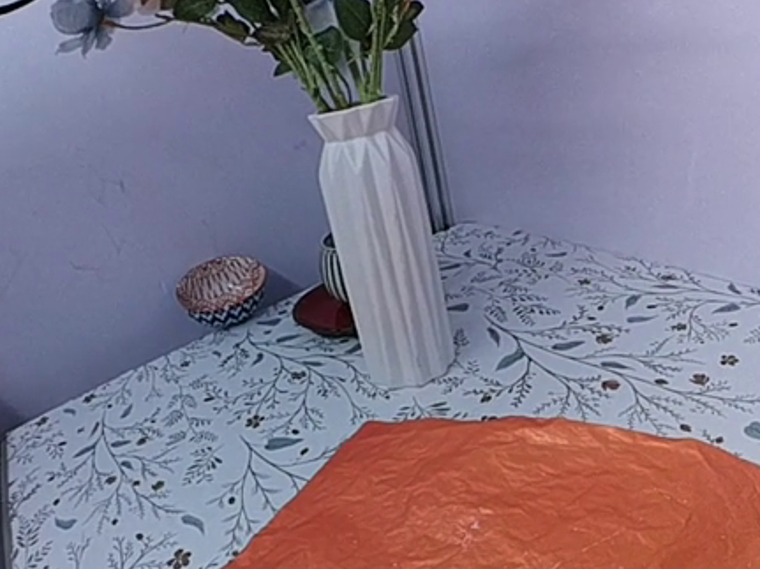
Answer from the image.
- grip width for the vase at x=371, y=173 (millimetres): 76
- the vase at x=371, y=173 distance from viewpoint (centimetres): 43.7
